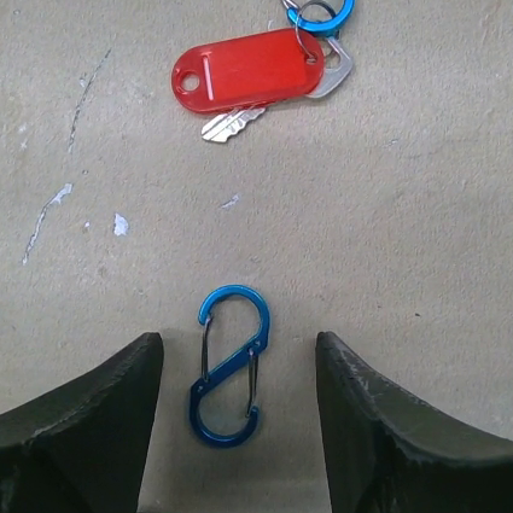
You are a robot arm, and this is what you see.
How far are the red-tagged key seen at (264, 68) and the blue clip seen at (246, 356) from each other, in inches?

3.6

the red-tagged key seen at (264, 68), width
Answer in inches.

0.9

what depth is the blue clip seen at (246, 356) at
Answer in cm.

15.0

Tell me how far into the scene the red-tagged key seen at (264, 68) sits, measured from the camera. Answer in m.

0.147

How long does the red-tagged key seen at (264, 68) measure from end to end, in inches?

1.9

